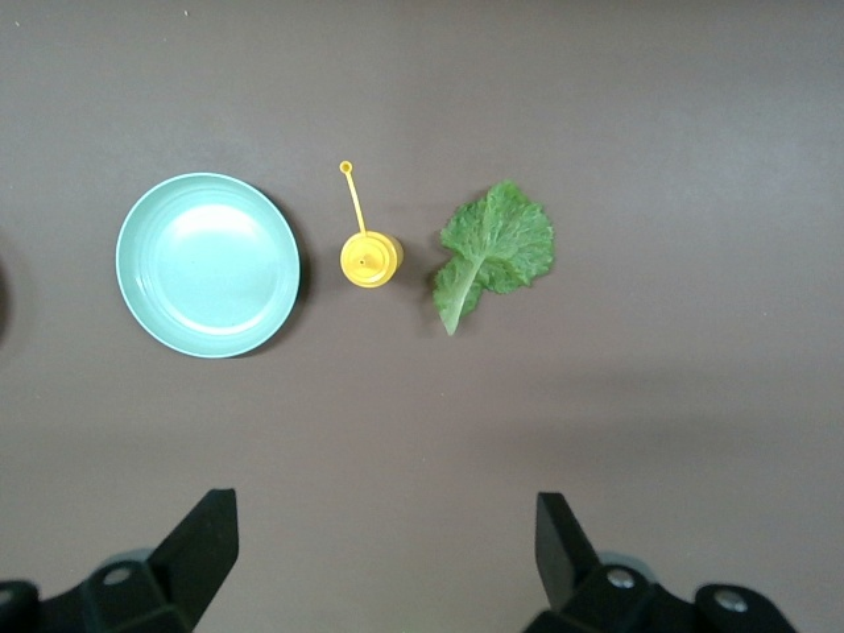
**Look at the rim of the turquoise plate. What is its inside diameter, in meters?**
0.19 meters

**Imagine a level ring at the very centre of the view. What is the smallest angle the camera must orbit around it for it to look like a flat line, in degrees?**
82 degrees

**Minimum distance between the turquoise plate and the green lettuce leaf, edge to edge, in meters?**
0.15 meters

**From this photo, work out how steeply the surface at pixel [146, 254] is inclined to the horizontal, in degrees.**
24 degrees

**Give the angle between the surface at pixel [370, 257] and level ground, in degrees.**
8 degrees

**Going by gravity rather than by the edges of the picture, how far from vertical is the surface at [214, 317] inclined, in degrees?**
87 degrees

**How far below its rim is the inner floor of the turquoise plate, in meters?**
0.02 meters

